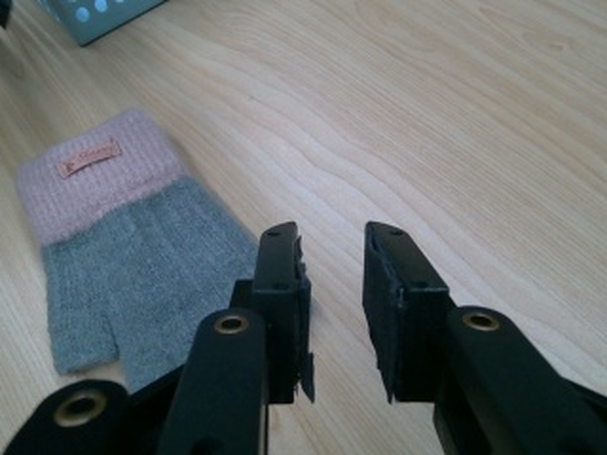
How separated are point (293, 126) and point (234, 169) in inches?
1.91

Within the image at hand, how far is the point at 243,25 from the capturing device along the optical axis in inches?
12.29

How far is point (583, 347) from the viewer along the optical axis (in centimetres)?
19.5

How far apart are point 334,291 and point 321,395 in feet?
0.166

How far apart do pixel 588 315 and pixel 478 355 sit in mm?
182

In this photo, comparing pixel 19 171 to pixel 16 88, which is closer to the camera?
pixel 19 171

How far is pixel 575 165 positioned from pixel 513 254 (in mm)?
74

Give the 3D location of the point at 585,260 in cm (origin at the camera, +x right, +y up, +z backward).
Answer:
(14.6, -1.7, -21.5)

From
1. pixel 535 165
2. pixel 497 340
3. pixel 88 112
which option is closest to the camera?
pixel 497 340

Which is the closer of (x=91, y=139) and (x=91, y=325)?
(x=91, y=325)

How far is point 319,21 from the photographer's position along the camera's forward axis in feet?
1.018

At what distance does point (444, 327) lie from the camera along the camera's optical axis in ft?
0.235

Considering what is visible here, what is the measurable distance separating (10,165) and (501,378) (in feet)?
0.983

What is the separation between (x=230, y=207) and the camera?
237 millimetres

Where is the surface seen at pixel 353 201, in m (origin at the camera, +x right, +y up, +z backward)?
(0.029, 0.015, -0.236)

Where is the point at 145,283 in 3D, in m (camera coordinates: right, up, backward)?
(-0.075, -0.026, -0.193)

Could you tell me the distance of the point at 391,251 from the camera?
0.289ft

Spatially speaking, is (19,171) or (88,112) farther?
(88,112)

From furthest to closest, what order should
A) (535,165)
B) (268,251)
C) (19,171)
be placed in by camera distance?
1. (535,165)
2. (19,171)
3. (268,251)

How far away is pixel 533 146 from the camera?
9.82 inches

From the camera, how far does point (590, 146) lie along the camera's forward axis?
0.814 feet

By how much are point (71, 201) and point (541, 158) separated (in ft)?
0.858

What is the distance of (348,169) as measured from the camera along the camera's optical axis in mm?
247
